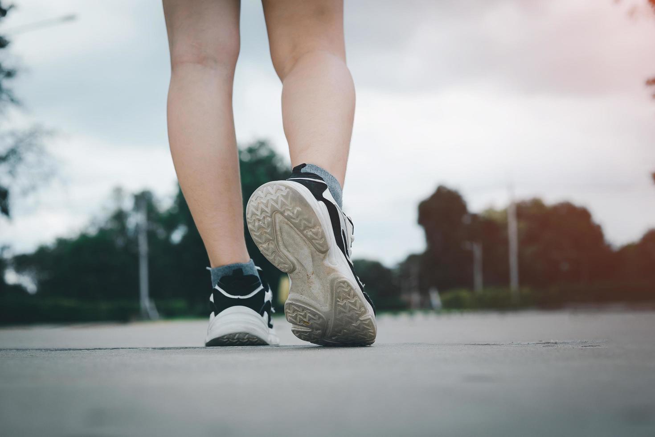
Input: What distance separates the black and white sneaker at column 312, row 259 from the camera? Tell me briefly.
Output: 3.9 feet from the camera.
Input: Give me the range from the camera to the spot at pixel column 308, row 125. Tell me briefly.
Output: That's 4.1 feet.
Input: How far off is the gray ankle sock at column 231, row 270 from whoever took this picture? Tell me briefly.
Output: It's roughly 4.4 feet from the lens.
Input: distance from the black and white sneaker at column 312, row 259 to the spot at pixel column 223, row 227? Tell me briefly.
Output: The distance is about 0.6 feet.
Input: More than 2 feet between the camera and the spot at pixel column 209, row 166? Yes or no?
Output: yes
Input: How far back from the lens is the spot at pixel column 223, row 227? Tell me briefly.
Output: Looks like 4.4 feet.
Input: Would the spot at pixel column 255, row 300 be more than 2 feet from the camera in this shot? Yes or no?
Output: yes
